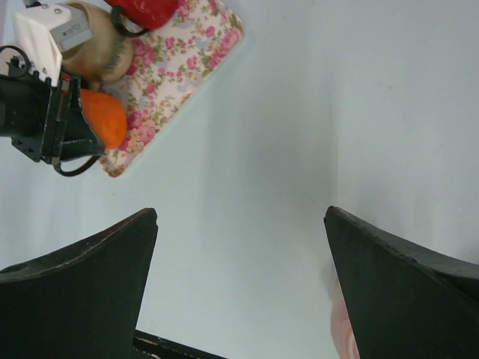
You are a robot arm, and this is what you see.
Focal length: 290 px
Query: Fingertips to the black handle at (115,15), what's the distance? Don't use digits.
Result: Three hundred sixty-five millimetres
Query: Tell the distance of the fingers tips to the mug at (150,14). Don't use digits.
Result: Three hundred seventy-nine millimetres
